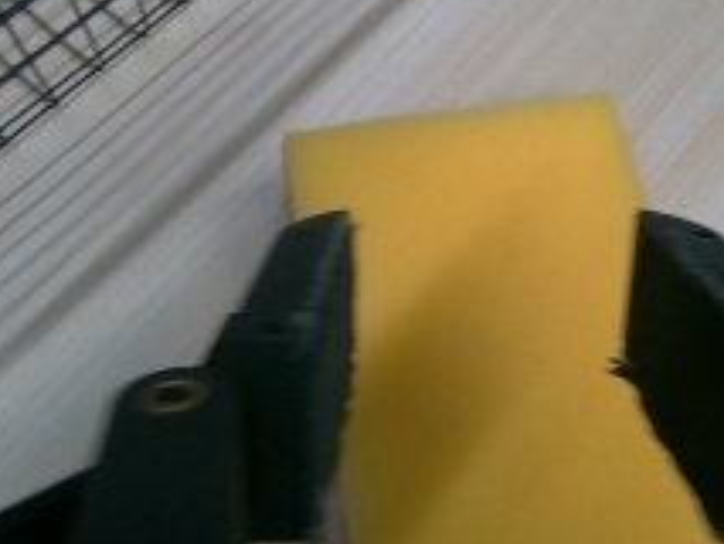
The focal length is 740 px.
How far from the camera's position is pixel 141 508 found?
0.06m

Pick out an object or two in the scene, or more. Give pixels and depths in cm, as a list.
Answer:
- sponge (491,324): 13.7 cm

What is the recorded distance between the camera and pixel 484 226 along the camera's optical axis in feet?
0.47

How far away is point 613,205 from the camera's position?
145 mm

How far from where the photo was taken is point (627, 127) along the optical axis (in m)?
0.18

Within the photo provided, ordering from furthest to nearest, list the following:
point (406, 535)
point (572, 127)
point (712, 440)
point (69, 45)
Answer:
point (69, 45) → point (572, 127) → point (406, 535) → point (712, 440)

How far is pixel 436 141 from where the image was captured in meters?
0.15

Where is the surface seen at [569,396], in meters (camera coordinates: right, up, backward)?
(0.038, -0.023, -0.134)

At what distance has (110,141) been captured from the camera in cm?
17.0

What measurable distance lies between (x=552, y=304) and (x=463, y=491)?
3.8 cm

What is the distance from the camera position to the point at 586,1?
190 millimetres

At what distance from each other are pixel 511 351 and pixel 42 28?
0.430 feet

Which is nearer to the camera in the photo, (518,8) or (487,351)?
(487,351)

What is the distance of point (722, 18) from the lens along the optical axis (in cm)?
19.2

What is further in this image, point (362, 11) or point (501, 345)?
point (362, 11)

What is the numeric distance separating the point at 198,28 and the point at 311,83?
0.03 meters

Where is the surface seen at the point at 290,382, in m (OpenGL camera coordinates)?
(-0.007, -0.011, -0.073)
